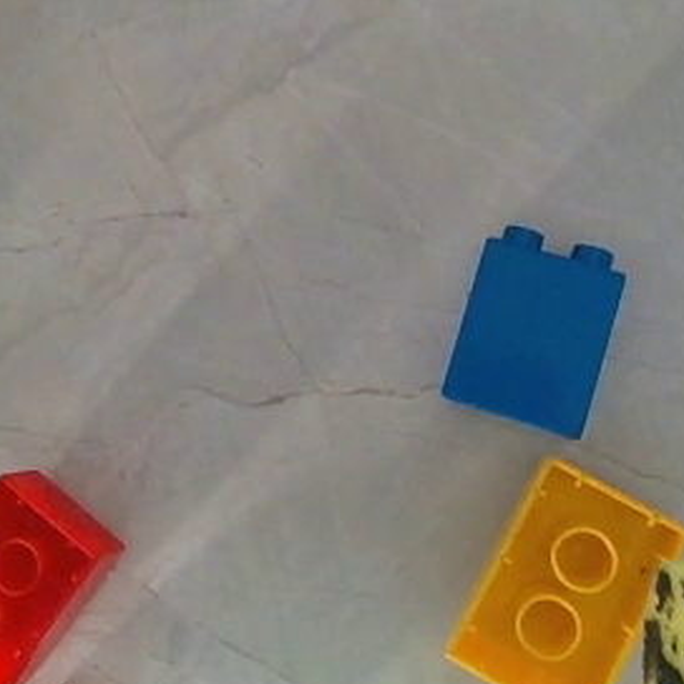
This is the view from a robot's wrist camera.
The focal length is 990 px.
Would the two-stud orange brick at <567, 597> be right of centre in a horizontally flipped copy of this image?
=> no
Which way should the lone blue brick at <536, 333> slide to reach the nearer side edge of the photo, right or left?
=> right
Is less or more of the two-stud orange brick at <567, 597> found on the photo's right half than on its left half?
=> more
